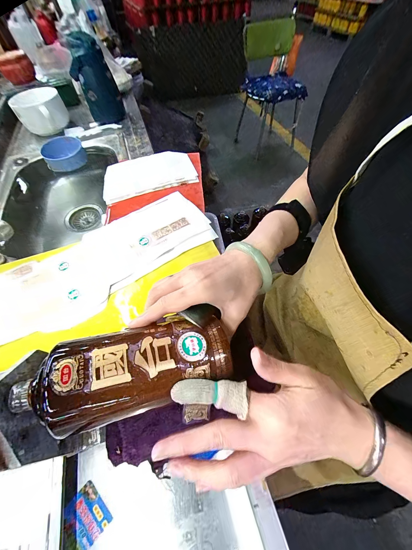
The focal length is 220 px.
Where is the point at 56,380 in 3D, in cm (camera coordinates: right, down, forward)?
(-11.6, 8.2, 16.7)

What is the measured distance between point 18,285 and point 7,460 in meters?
0.297

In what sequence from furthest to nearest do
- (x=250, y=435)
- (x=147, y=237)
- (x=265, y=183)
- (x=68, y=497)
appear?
(x=265, y=183) > (x=147, y=237) > (x=68, y=497) > (x=250, y=435)

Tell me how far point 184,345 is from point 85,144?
29.41 inches

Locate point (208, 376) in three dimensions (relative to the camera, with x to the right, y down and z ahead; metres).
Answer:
(0.003, 0.095, 0.201)

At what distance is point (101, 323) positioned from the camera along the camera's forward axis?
338mm

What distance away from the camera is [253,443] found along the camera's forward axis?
17.8cm

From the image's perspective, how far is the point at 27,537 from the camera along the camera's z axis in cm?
21.5

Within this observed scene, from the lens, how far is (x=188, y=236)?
0.410 meters

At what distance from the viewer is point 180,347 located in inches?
7.93

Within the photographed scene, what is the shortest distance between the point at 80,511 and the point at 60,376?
181mm

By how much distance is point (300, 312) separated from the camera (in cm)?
29.6

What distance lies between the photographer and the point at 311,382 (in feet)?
0.624

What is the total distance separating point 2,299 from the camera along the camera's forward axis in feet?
1.211

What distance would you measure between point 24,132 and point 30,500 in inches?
38.43

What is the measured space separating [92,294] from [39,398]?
19.7cm

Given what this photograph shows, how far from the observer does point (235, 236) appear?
1.045m

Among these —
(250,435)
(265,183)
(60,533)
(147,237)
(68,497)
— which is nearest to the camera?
(250,435)

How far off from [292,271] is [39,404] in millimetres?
351

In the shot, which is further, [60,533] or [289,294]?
[289,294]

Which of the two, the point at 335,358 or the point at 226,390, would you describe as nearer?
the point at 226,390

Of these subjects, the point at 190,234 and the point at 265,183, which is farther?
the point at 265,183

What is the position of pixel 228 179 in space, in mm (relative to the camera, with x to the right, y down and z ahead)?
(177, -760, 1723)
